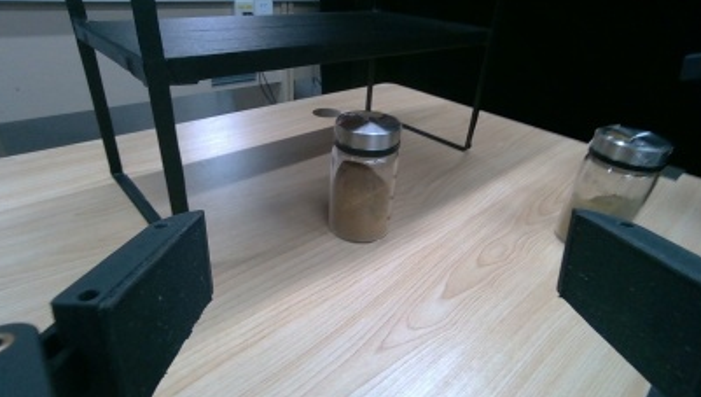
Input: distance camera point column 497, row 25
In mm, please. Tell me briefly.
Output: I'd say 600 millimetres.
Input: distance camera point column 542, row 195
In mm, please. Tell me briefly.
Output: I'd say 580 millimetres.
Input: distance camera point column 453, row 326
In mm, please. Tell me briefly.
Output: I'd say 345 millimetres.
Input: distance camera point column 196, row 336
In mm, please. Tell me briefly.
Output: I'd say 314 millimetres.
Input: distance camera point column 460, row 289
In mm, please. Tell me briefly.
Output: I'd say 388 millimetres.
